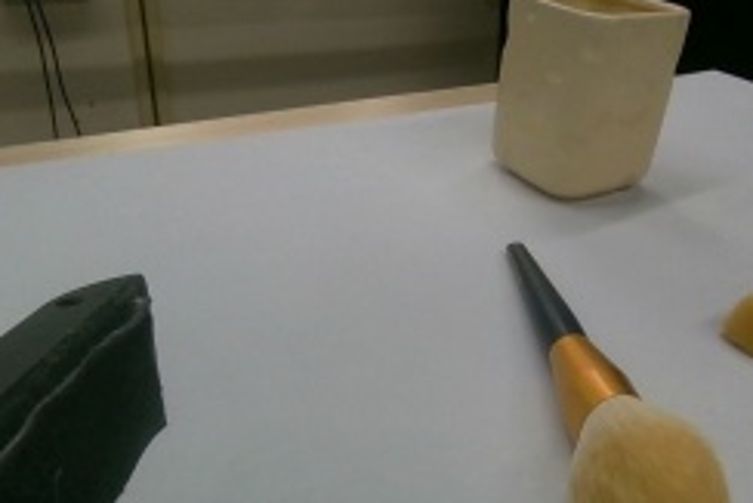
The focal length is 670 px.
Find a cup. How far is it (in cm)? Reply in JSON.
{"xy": [594, 38], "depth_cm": 34.6}
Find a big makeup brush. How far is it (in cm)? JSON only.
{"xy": [649, 489], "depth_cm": 17.3}
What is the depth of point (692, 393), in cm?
25.8
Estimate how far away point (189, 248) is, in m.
0.327
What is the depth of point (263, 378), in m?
0.252
